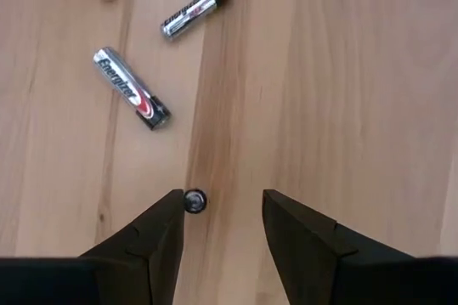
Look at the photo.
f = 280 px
Q: If you read the image row by row starting at the bottom edge, which of the silver-and-black battery at <132, 88> or the upright battery at <195, 201> comes up first?
A: The upright battery
Q: One statement says the silver-and-black battery at <132, 88> is right of the image centre; another says it is left. Which should be rejected, the first or the second?
A: The first
